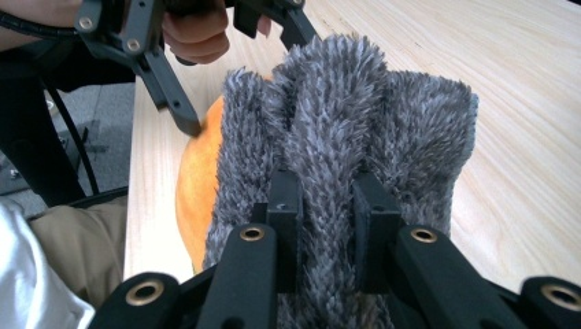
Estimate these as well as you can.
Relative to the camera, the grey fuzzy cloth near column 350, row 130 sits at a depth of 8 centimeters.
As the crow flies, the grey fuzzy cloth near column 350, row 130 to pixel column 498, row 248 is 18 centimeters.
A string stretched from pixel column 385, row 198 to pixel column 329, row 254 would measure 2 centimeters.
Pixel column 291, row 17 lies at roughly 17 centimeters from the camera.
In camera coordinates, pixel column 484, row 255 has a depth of 19 centimeters.
